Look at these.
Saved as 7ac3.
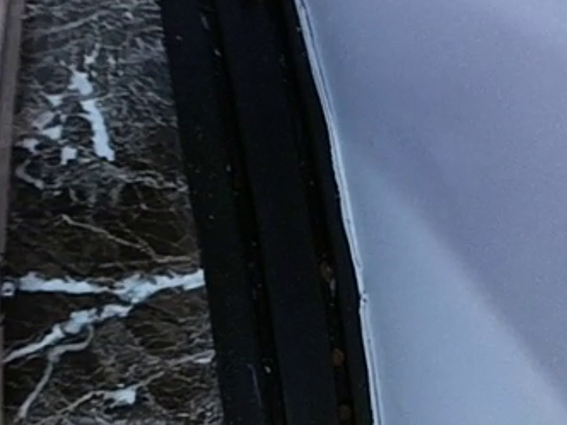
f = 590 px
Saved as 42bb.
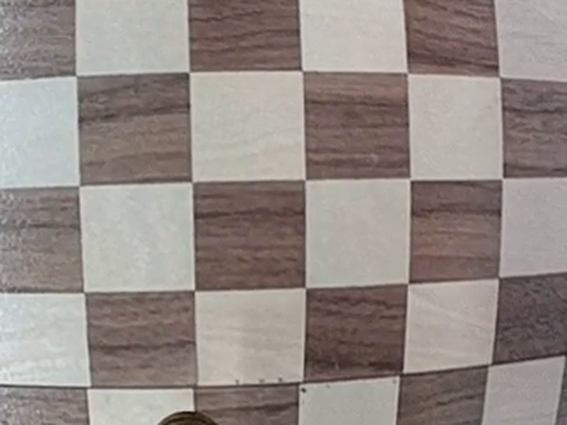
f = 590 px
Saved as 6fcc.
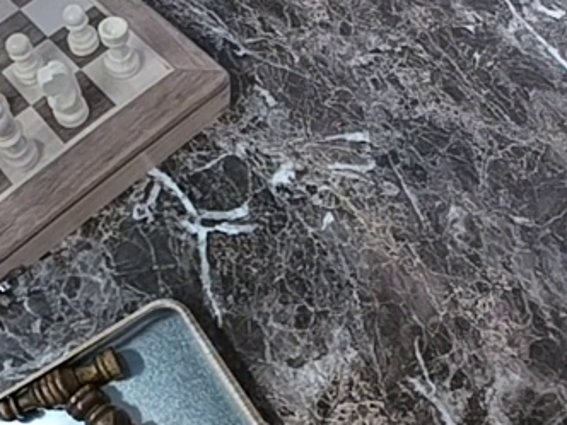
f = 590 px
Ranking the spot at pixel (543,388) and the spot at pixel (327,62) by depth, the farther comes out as the spot at pixel (327,62).
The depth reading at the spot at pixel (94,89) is 10.4 inches.
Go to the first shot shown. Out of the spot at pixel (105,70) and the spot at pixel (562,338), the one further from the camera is the spot at pixel (105,70).
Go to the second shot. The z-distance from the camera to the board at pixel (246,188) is 6.2 inches.
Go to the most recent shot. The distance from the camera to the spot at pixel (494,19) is 13.4 inches.
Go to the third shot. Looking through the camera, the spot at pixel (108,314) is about 9.8 inches away.
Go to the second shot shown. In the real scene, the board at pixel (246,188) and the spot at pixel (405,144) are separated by 1.8 inches, point to point.
